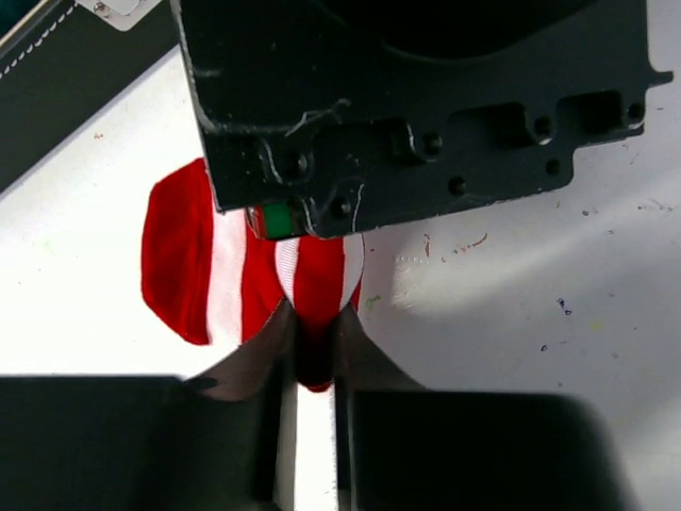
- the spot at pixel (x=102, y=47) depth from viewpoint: 0.179 metres.
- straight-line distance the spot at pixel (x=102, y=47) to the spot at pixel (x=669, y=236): 0.233 metres.
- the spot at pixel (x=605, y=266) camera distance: 0.141 metres.
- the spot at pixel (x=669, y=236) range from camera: 0.136 metres.
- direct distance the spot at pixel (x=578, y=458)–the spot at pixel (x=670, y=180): 0.147 metres.
